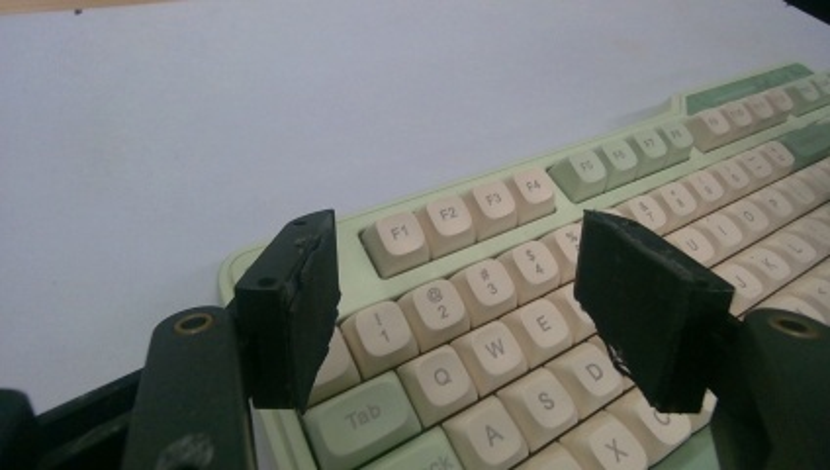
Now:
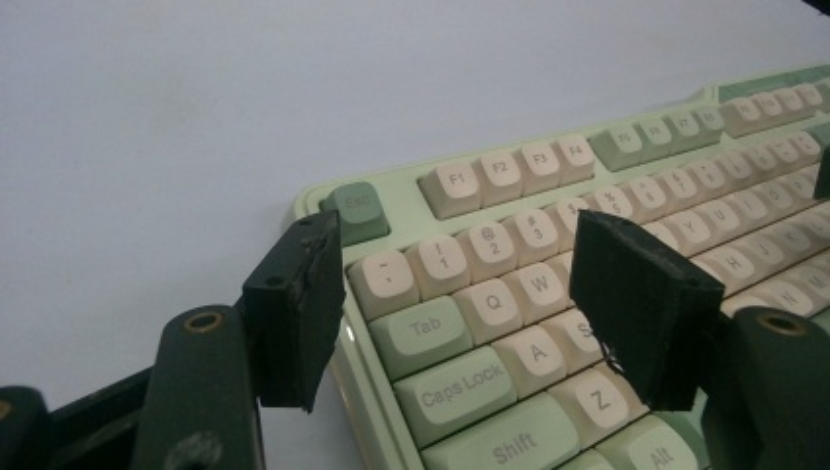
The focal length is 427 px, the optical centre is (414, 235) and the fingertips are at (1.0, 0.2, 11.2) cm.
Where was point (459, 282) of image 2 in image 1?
[404, 355]
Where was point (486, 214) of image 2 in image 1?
[436, 267]
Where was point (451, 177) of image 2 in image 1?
[393, 231]
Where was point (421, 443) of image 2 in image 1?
out of view
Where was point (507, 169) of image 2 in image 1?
[457, 215]
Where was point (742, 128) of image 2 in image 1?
[712, 142]
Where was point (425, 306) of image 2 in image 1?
[364, 390]
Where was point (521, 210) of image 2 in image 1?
[475, 259]
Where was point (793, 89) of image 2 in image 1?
[762, 95]
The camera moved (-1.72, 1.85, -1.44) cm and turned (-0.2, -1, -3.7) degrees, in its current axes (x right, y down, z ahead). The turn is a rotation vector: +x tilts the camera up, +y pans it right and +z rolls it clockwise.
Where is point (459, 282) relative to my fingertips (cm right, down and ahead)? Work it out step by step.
Match in image 1: (404, 355)
Lens distortion: small
Corrected for the turn = (404, 355) rotated by (0.2, 1, 3.7) degrees = (404, 353)
Shift in y = 353 - 282 = 71 px
Pixels from centre = 353 - 235 = 118 px
Depth = (focal length * move down - pixels from centre * move ahead) / shift = (427 * 1.85 - 118 * (-1.44)) / 71 = (789.95 - (-169.92)) / 71 = 959.87 / 71 = 13.5 cm
Right of the camera = (x - centre x) * depth / focal length = (459 - 414) * 13.5 / 427 = 1.4 cm
Down from the camera = (y - centre y) * depth / focal length = (282 - 235) * 13.5 / 427 = 1.5 cm
Offset = (right, down, depth) - fingertips = (1.4, 1.5, 13.5) - (1.0, 0.2, 11.2) = (0.4, 1.3, 2.3) cm
Would closing now pinch that exact spot? no
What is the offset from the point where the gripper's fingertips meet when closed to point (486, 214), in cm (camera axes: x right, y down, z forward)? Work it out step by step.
Match in image 1: (436, 267)
Lens distortion: small
Corrected for the turn = (436, 267) rotated by (0.2, 1, 3.7) degrees = (441, 267)
Shift in y = 267 - 214 = 53 px
Pixels from centre = 267 - 235 = 32 px
Depth = (focal length * move down - pixels from centre * move ahead) / shift = (427 * 1.85 - 32 * (-1.44)) / 53 = (789.95 - (-46.08)) / 53 = 836.03 / 53 = 15.8 cm
Right of the camera = (x - centre x) * depth / focal length = (486 - 414) * 15.8 / 427 = 2.7 cm
Down from the camera = (y - centre y) * depth / focal length = (214 - 235) * 15.8 / 427 = -0.8 cm
Offset = (right, down, depth) - fingertips = (2.7, -0.8, 15.8) - (1.0, 0.2, 11.2) = (1.7, -1.0, 4.6) cm
Would closing now pinch that exact spot? no
